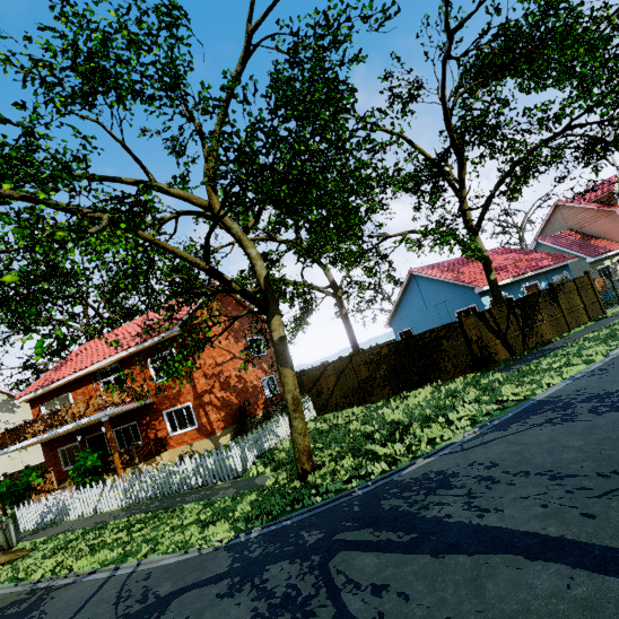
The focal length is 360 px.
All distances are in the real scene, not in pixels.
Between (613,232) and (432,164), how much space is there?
23589 mm

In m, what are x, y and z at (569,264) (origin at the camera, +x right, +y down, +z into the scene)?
(21.73, -3.62, 29.70)

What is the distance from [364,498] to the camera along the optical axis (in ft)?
22.8

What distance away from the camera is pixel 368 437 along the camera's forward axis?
10914 mm

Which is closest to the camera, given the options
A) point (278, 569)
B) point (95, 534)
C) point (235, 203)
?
point (278, 569)

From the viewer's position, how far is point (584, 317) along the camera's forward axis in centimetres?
1874

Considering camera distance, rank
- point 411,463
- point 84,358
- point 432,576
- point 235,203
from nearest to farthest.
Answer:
point 432,576, point 411,463, point 235,203, point 84,358

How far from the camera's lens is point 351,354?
17480 millimetres

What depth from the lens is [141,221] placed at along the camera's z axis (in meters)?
5.84

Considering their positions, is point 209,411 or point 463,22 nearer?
point 463,22

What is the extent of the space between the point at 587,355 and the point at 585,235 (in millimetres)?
26451

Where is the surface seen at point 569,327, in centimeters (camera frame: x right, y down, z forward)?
(1331, 95, 1801)

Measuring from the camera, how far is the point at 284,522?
7.22m

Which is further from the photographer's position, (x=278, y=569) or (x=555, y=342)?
(x=555, y=342)

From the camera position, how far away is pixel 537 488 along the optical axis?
16.8ft

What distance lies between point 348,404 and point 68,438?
17.9 metres

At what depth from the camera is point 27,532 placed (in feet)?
49.4

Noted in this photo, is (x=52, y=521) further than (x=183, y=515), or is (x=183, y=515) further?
(x=52, y=521)

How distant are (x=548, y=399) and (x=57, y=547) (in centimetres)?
1482

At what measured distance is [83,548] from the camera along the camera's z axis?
33.2 feet

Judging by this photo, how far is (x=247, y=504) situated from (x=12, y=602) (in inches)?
220

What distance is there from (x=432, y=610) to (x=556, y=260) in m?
28.9

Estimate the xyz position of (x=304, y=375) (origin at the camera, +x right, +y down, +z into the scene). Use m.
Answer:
(-0.24, 3.46, 18.42)
